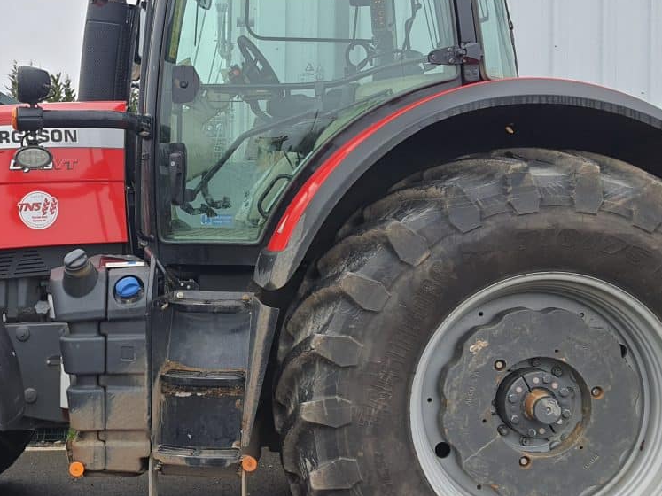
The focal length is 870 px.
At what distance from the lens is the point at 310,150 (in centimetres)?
315

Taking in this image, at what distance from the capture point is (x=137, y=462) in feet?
9.66

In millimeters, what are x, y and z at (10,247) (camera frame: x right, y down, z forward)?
(-1230, 0, 3206)

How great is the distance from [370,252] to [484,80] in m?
0.87

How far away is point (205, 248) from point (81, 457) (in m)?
0.86

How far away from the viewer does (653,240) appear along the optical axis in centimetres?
294

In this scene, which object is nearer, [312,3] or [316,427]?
[316,427]

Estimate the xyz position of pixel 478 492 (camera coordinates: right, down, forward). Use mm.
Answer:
(474, 809, 3008)

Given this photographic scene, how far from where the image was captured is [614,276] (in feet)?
9.70

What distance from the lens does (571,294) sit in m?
3.07

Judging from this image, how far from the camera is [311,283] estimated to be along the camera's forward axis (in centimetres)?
301

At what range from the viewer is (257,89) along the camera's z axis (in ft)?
10.4

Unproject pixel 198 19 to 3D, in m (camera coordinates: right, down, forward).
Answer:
(-0.48, -0.84, 3.14)

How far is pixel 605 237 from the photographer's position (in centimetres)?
291

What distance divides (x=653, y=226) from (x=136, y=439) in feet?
5.96

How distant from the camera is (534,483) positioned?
3006mm

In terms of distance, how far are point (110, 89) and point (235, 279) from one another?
108 cm

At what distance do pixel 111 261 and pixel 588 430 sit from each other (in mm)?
1721

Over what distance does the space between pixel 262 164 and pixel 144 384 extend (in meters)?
0.89
